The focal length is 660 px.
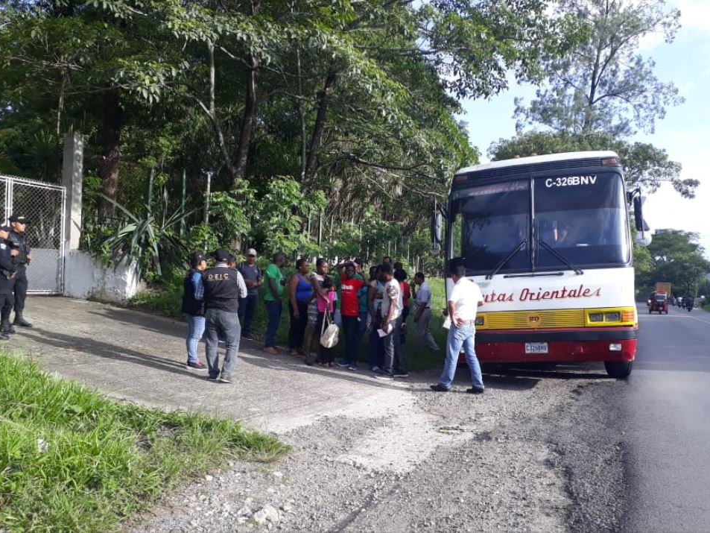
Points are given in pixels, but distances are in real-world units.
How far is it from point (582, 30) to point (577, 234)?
25.4 ft

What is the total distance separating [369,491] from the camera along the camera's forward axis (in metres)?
4.70

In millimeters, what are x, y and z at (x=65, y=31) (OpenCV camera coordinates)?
(-5562, -4522, 12908)

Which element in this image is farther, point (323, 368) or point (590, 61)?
point (590, 61)

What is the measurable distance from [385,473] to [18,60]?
13.4 m

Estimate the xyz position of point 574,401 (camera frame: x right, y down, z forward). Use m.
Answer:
(2.72, 1.67, 8.04)

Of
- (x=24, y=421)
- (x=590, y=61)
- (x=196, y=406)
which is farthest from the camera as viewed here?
(x=590, y=61)

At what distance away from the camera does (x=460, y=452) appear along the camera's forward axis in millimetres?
5710

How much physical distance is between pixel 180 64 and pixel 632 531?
11.7m

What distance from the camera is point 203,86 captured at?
50.2 feet

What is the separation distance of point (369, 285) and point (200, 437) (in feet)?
17.4

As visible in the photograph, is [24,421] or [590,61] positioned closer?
[24,421]

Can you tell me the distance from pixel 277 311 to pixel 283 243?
301 cm

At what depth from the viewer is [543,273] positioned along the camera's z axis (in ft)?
28.7

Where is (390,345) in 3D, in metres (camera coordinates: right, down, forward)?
(0.52, 1.17, 9.72)

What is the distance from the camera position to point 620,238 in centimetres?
871

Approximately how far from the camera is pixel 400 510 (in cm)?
432

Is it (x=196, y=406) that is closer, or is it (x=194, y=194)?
(x=196, y=406)

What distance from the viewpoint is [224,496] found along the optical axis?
14.5 ft

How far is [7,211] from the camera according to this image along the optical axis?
40.9ft

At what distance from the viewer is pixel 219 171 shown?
58.7 feet

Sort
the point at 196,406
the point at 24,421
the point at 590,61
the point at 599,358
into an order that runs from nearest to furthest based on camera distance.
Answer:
1. the point at 24,421
2. the point at 196,406
3. the point at 599,358
4. the point at 590,61

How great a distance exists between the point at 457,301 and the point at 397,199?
447 inches
